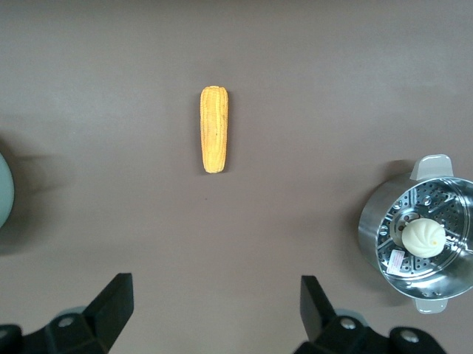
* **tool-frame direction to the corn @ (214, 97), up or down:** Up.
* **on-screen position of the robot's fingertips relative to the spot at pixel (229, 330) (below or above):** Above.
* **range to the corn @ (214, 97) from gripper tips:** 386 mm.
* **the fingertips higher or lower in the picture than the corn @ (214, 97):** Lower.
